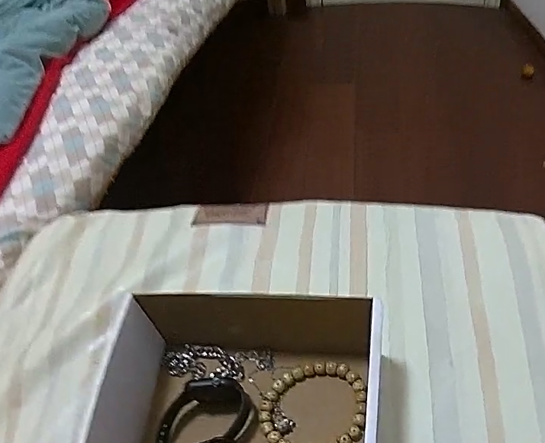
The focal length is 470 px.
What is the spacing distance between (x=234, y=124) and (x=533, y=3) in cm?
132.8

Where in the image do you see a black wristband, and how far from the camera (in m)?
(204,420), 0.317 m

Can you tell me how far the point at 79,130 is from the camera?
25.77 inches

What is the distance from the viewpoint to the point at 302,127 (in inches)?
53.80

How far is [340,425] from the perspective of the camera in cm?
29.4

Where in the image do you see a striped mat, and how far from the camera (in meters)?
[451, 324], 0.335 meters

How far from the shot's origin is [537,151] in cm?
116.0

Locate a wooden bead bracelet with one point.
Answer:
(311,412)

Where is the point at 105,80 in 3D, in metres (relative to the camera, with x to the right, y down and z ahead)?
(-0.290, -0.252, 0.752)

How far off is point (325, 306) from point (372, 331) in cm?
4.1

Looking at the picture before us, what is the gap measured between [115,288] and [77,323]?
0.048 metres

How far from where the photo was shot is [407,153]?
121.1 centimetres

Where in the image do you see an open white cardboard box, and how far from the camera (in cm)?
(124, 385), 30.2 cm

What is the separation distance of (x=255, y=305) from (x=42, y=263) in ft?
0.962

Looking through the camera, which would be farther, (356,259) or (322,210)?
(322,210)

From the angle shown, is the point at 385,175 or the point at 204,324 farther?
the point at 385,175

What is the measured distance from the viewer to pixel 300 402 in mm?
312

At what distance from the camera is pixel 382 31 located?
1829 millimetres

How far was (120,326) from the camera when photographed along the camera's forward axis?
306 millimetres

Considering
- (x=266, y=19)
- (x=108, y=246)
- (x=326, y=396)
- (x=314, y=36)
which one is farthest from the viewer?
(x=266, y=19)

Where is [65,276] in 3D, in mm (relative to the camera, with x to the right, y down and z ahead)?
(-218, 44, 457)
